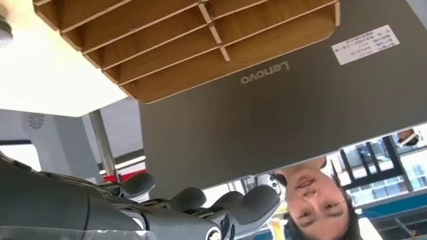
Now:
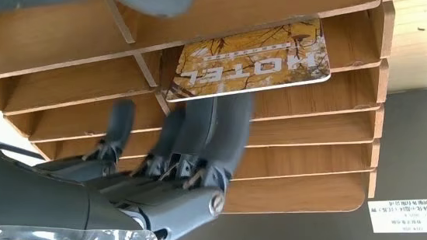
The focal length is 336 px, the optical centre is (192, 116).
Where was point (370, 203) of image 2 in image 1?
[334, 45]
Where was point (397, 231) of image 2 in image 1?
[355, 59]
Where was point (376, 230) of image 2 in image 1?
[341, 63]
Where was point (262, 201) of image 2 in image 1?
[264, 51]
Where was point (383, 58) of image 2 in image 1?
out of view
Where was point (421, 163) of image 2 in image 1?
[363, 6]
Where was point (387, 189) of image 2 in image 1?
[343, 32]
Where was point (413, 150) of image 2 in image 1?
out of view
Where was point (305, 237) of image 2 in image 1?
[292, 84]
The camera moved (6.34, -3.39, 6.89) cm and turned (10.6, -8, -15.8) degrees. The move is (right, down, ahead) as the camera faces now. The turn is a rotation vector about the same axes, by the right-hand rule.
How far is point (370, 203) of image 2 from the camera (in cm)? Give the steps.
In image 1: (334, 45)
Lens distortion: small
Without the rotation = (334, 45) rotated by (-10.6, 8, 15.8) degrees = (397, 155)
Parallax in y = 155 - 203 = -48 px
Pixels from centre = 155 - 116 = 39 px
Depth = (focal length * move down - pixels from centre * move ahead) / parallax = (336 * (-3.39) - 39 * 6.89) / (-48) = (-1139.04 - 268.71) / (-48) = -1407.75 / (-48) = 29.3 cm
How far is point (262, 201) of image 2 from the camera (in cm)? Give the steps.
In image 1: (264, 51)
Lens distortion: small
Without the rotation = (264, 51) rotated by (-10.6, 8, 15.8) degrees = (320, 141)
Parallax in y = 141 - 201 = -60 px
Pixels from centre = 141 - 116 = 25 px
Depth = (focal length * move down - pixels from centre * move ahead) / parallax = (336 * (-3.39) - 25 * 6.89) / (-60) = (-1139.04 - 172.25) / (-60) = -1311.29 / (-60) = 21.9 cm
